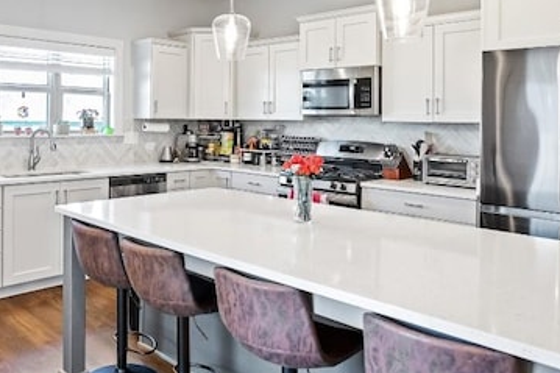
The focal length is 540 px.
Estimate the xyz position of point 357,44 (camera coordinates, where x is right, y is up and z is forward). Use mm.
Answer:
(651, 1217, 4666)

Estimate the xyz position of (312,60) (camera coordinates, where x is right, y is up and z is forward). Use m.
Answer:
(0.29, 1.16, 4.97)

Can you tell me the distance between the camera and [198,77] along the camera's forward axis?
5552 mm

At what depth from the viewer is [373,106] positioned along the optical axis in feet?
15.3

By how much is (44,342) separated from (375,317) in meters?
2.47

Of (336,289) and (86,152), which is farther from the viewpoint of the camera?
(86,152)

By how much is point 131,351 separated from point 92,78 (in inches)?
115

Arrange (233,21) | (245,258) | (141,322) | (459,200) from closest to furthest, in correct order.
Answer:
(245,258), (233,21), (141,322), (459,200)

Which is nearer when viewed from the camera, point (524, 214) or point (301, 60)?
point (524, 214)

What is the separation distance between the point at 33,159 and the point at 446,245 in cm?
362

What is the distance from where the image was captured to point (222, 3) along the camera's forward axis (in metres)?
6.09

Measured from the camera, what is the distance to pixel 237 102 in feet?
18.9

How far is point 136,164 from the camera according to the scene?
5423 millimetres

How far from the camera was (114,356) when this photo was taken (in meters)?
3.12

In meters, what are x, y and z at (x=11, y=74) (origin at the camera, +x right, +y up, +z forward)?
(-2.35, 0.98, 4.40)

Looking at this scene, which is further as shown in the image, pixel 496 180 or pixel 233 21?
pixel 496 180

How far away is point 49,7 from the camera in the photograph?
454 centimetres

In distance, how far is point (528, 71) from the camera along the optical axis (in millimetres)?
3479

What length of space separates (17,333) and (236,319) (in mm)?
2170

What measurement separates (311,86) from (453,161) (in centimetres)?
144

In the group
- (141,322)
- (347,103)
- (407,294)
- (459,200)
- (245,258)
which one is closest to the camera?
(407,294)

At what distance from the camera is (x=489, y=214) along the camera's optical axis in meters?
3.69

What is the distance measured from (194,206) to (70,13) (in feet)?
9.49
